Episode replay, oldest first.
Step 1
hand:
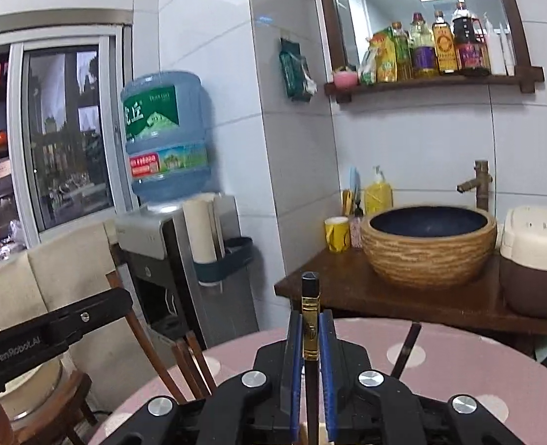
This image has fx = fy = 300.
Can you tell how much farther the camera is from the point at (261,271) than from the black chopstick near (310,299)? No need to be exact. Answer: 0.86 meters
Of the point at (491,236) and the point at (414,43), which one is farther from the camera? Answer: the point at (414,43)
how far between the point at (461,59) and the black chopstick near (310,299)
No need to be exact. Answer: 0.92 meters
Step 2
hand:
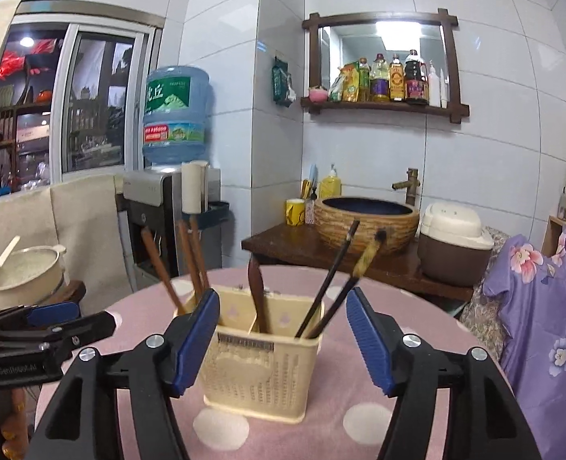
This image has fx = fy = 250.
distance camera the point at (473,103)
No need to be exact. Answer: 0.72 meters
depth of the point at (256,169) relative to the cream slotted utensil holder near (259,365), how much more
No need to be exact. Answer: 0.71 meters
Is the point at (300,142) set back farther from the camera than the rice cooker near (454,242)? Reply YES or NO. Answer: YES
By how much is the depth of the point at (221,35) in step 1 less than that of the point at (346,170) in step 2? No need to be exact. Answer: 0.28 meters
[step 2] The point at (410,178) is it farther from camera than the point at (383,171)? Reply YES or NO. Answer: NO
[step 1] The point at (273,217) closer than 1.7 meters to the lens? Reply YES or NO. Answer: YES
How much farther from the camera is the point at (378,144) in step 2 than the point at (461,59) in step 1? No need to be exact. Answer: 0.33 meters
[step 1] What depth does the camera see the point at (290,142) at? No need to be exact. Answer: 0.92 meters
